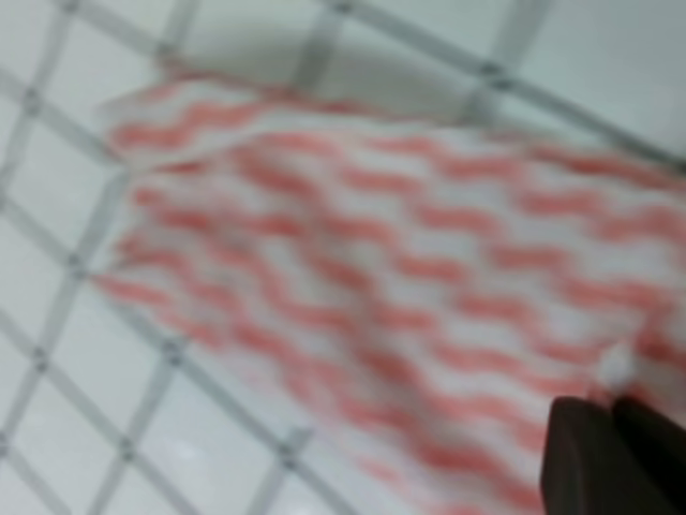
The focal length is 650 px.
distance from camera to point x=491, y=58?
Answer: I'd estimate 16 cm.
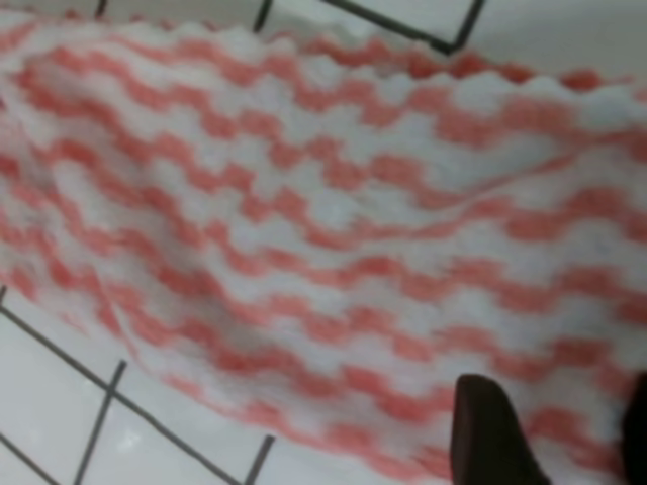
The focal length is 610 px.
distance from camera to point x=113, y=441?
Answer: I'd estimate 18 cm.
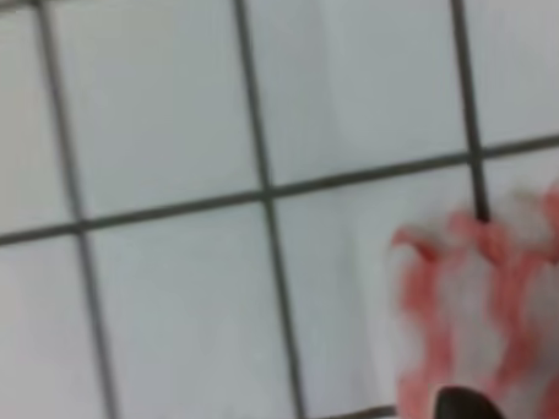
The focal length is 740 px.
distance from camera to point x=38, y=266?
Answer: I'd estimate 15 cm.
